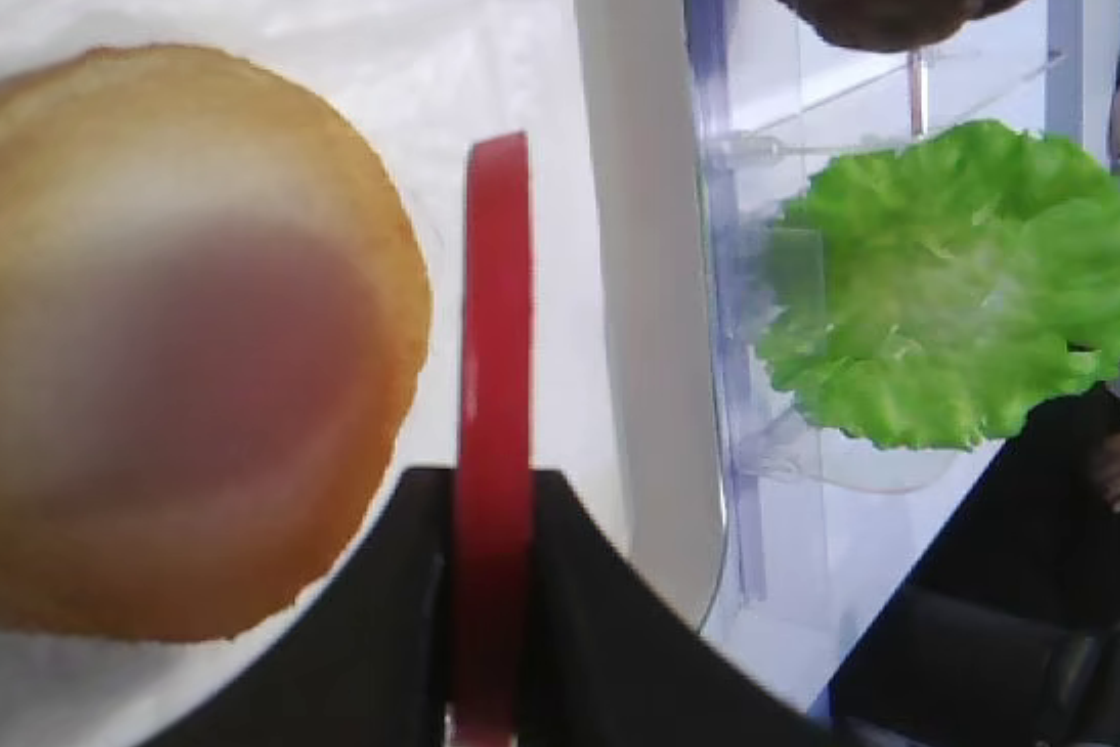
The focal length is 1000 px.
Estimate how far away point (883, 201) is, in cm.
30.1
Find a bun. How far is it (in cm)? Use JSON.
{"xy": [125, 299], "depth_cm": 14.1}
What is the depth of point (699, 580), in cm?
28.0
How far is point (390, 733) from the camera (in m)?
0.065
